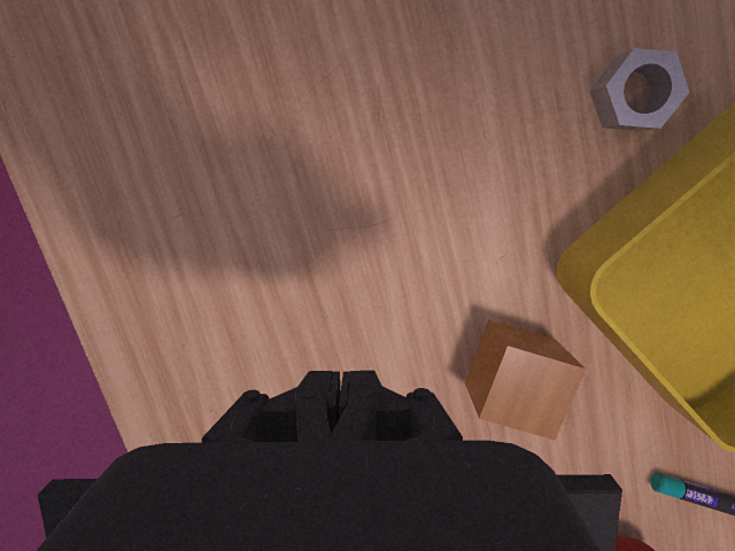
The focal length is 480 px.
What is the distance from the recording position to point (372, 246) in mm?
246

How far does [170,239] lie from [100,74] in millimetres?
84

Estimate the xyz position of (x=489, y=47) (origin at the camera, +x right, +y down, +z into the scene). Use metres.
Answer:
(0.057, -0.107, 0.224)

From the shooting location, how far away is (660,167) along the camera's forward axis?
0.766ft

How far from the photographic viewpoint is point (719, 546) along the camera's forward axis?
282 millimetres

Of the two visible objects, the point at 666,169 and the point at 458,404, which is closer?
the point at 666,169

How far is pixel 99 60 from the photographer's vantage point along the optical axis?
0.23m

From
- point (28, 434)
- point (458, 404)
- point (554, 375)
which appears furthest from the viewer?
point (28, 434)

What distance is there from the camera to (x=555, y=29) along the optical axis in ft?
0.73

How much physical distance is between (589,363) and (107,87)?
284 mm

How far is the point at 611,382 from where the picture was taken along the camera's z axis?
0.26 meters

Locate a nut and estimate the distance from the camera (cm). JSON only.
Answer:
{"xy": [658, 79], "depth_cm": 21.8}

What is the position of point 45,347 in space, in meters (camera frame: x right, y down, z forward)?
(-0.791, 0.176, 1.170)

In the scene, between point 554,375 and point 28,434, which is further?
point 28,434

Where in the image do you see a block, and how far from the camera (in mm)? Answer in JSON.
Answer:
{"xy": [523, 380], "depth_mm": 220}

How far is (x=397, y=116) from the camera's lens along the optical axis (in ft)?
0.76

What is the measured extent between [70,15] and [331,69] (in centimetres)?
12.5

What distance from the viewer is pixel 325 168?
0.779ft

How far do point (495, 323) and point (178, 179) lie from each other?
0.586 feet
